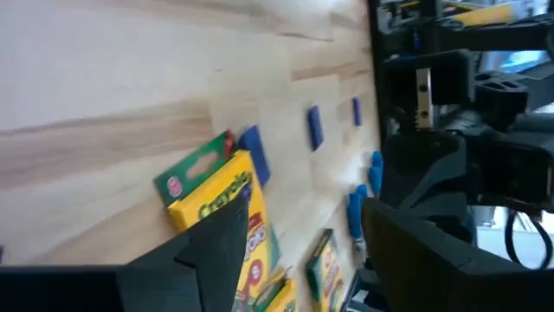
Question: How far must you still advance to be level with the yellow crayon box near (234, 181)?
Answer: That'd be 6.9 cm.

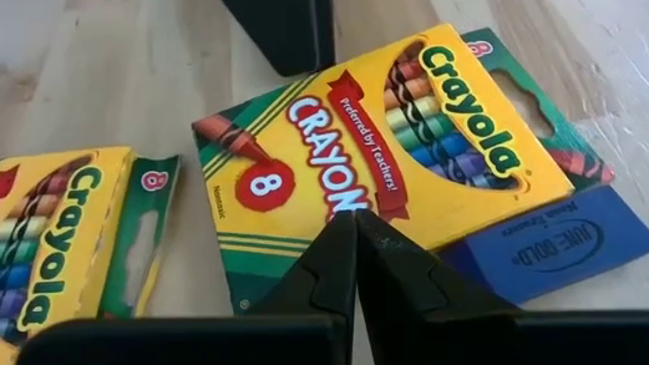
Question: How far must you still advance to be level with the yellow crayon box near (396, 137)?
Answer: That'd be 2.3 cm.

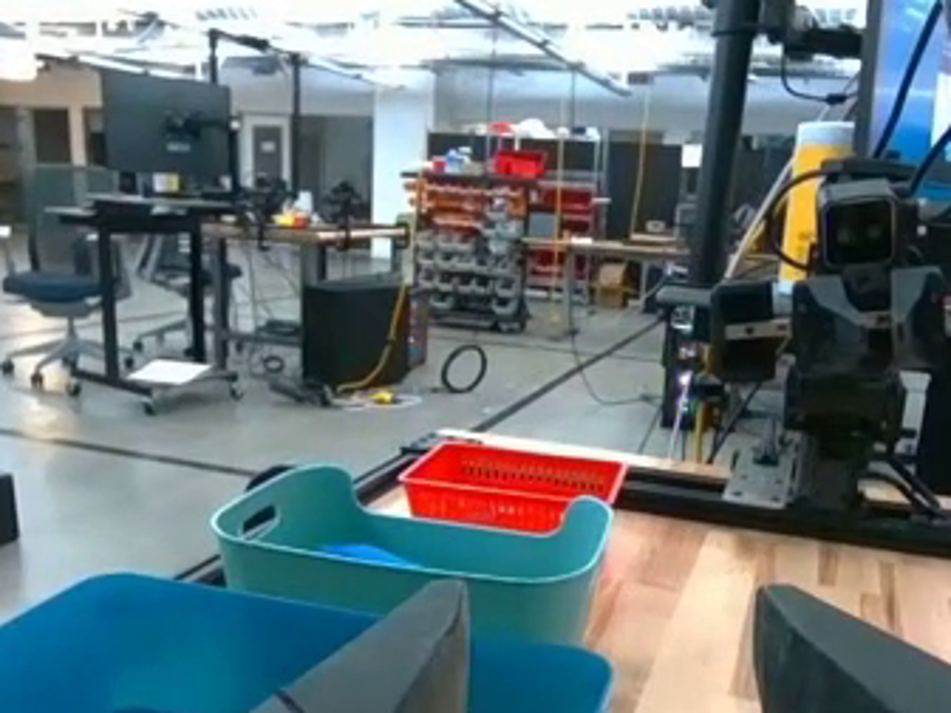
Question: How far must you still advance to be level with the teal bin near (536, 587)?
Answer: That'd be 27.9 cm.

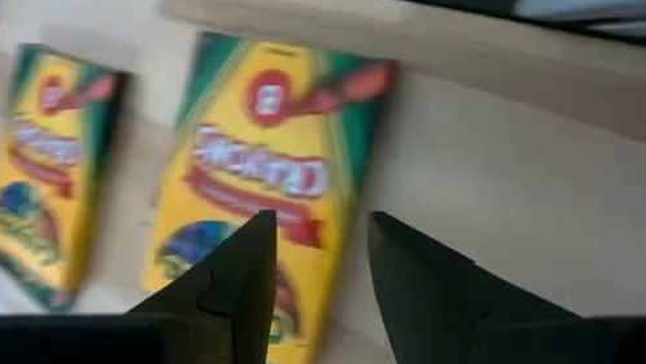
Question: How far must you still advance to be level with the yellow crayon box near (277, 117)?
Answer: That'd be 3.2 cm.

